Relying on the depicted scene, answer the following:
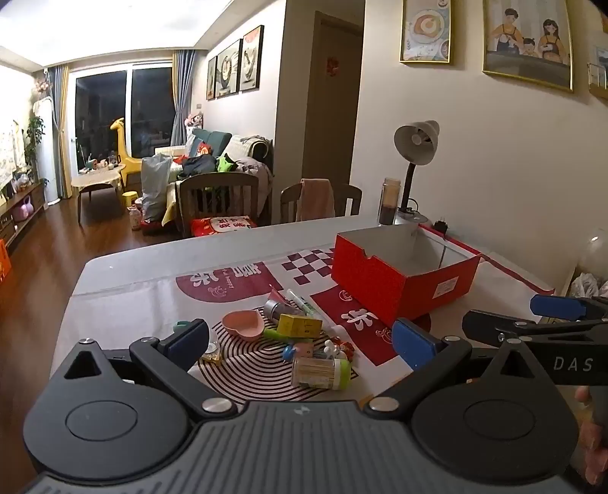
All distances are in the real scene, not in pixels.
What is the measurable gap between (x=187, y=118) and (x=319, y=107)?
2992 millimetres

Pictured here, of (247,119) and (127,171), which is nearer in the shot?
(247,119)

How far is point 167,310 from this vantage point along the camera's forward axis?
0.499 metres

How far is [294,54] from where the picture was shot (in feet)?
6.479

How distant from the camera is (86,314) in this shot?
0.444m

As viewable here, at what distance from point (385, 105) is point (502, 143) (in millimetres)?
640

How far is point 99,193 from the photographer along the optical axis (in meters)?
3.408

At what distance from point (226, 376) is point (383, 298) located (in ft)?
0.975

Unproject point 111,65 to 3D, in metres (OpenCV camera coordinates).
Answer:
(-3.060, -3.058, 3.083)

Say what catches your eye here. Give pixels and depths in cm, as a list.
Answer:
- green cap [344,374]: 35.8 cm
- pink heart-shaped dish [243,323]: 48.6 cm
- yellow box [298,326]: 42.2 cm
- grey desk lamp [416,143]: 79.0 cm
- dark jar [390,201]: 92.2 cm
- silver tube [274,307]: 48.7 cm

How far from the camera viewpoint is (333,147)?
261.1 cm

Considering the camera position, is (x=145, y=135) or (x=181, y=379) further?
(x=145, y=135)

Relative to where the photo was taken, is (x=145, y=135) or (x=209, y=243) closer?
(x=209, y=243)

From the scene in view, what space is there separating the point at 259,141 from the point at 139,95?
10.435ft

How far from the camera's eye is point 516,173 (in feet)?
2.510

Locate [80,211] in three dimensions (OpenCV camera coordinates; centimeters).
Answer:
(-281.6, -53.4, 281.6)

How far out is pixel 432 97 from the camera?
0.989m

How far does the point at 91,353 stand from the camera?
7.4 cm
